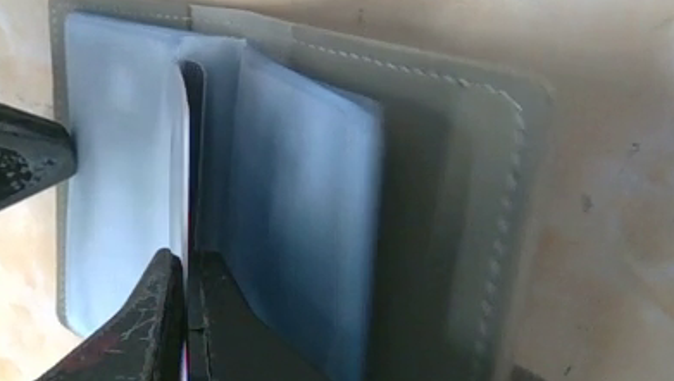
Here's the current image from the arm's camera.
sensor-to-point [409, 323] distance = 14.5 cm
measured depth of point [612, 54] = 12.4 cm
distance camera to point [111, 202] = 19.4 cm
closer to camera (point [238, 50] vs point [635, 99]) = point [635, 99]
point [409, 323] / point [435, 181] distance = 2.8 cm
